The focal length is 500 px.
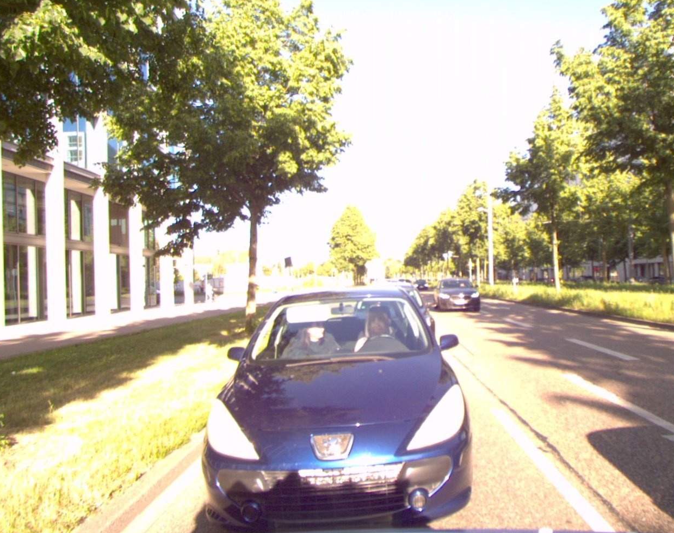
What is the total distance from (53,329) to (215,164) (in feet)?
38.1

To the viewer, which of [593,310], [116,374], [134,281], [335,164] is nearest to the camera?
[116,374]

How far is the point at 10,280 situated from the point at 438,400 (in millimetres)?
25301

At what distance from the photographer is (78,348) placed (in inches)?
562

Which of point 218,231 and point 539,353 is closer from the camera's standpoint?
point 539,353

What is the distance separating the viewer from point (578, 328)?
14.1 metres

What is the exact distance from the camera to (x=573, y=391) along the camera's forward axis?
6727 millimetres

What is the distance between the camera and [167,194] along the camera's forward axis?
14.1 m

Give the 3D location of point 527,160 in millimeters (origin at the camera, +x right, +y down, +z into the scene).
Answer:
(10116, -5563, 25382)

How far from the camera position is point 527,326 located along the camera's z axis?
14.8m

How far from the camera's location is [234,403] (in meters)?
3.39

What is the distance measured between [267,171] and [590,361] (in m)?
9.84

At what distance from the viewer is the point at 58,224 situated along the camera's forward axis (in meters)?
23.5

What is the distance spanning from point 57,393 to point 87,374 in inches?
62.2

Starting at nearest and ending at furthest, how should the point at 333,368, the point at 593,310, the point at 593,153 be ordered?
the point at 333,368
the point at 593,153
the point at 593,310

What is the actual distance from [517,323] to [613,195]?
31.6m

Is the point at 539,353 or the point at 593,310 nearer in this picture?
the point at 539,353

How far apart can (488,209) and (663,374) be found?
34594 mm

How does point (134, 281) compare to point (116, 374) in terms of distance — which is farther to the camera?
point (134, 281)

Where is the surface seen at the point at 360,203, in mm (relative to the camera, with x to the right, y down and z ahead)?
(2872, -6796, 54227)

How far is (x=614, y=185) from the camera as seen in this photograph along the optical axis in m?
40.0

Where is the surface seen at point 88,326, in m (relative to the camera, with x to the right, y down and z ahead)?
(-9.77, 2.44, 20.66)

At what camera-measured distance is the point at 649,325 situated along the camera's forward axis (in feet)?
42.1
